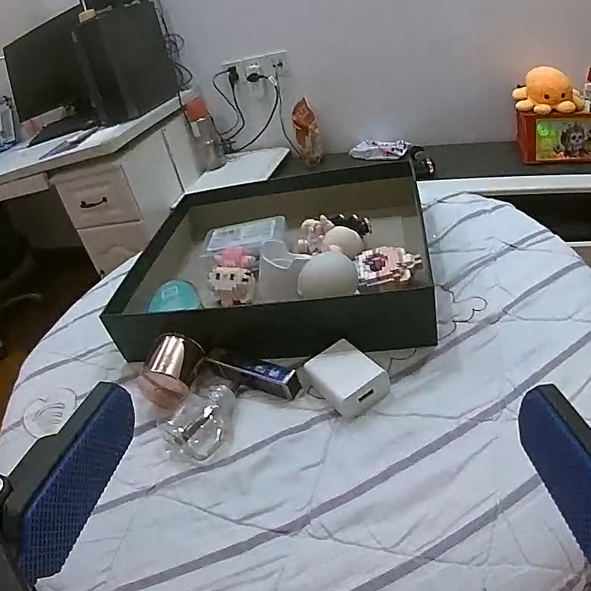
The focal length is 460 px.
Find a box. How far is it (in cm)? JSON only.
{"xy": [379, 192], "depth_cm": 52.0}
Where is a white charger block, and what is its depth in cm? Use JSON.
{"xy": [346, 378], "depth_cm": 30.4}
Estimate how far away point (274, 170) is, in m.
1.51
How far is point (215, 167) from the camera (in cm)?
160.7
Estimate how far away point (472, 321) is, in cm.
34.9
